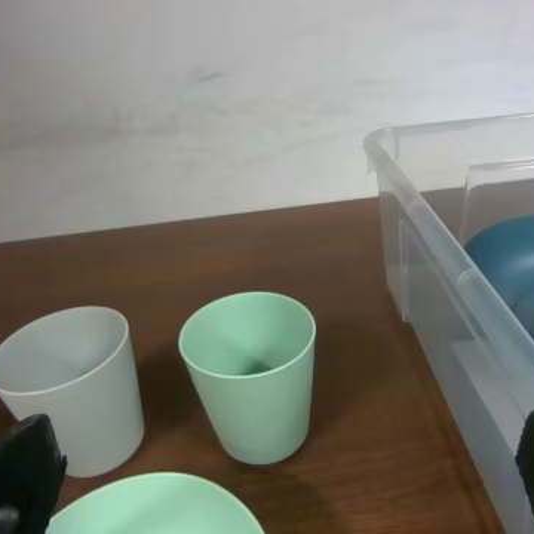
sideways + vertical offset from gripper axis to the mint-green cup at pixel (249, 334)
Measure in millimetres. Go 30mm to the left and 105mm down.
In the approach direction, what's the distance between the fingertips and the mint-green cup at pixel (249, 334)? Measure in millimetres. Approx. 193mm.
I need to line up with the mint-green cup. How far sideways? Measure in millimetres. About 30mm to the left.
